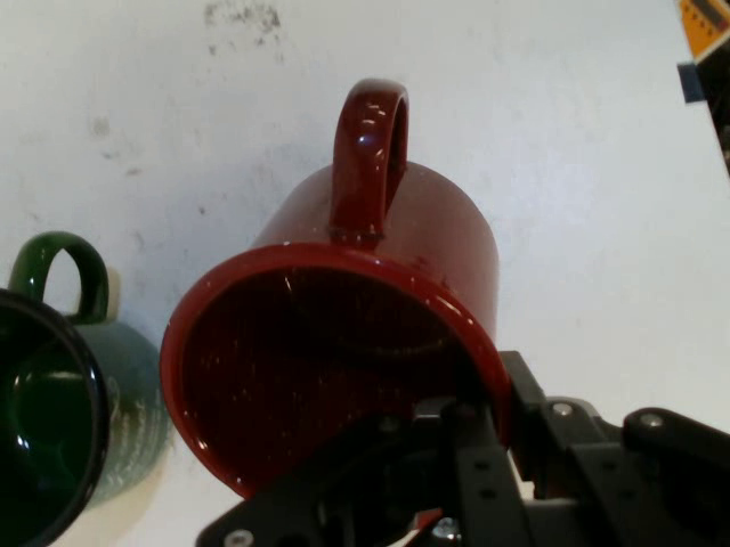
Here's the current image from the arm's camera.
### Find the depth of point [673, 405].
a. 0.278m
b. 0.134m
a

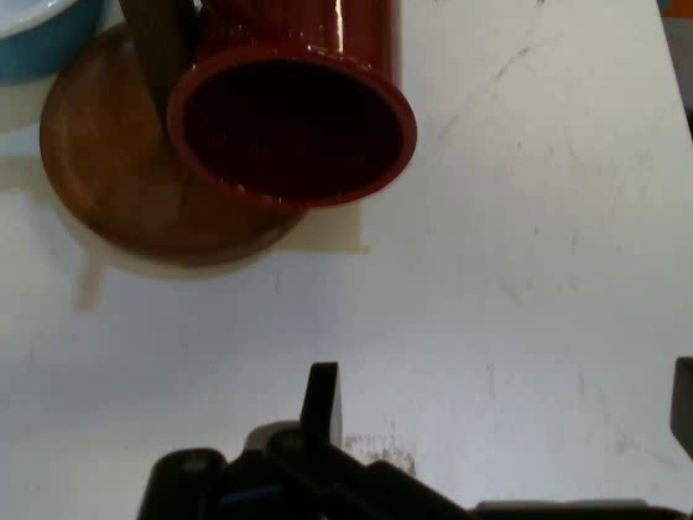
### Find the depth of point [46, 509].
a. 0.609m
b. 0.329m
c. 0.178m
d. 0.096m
b

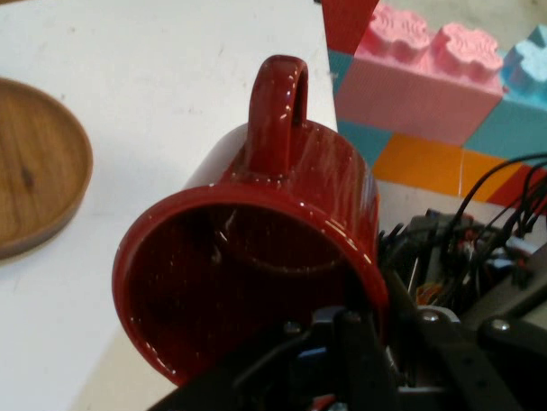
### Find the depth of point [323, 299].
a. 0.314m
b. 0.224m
b

